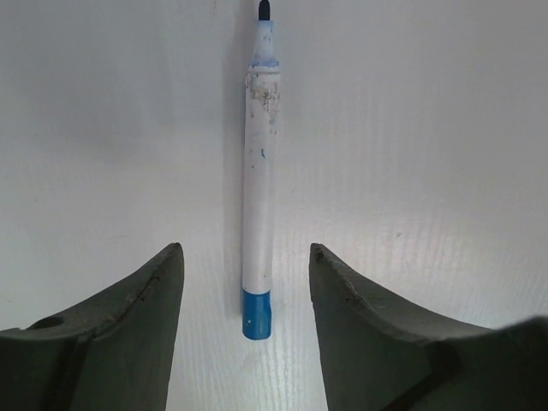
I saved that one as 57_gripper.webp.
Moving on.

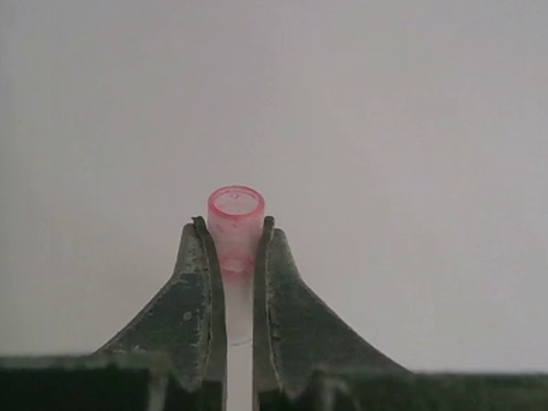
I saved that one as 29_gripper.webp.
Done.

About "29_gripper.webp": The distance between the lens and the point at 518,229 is 0.76 m.
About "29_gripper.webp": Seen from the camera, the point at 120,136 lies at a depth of 0.82 m.
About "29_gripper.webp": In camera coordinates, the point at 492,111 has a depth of 0.77 m.
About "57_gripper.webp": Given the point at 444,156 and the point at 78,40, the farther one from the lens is the point at 444,156.
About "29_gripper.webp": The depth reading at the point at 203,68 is 0.82 m.
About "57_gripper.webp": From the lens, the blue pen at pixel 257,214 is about 0.18 m away.
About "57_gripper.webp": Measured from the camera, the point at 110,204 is 0.18 m away.
